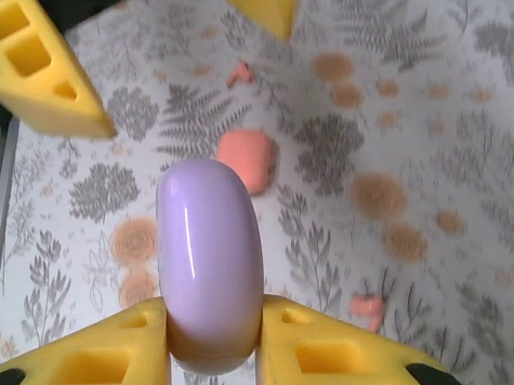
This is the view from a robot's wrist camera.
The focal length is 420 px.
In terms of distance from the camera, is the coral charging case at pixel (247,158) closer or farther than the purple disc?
Farther.
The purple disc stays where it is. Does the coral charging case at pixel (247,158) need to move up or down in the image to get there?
Down.
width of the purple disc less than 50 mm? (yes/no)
Yes.
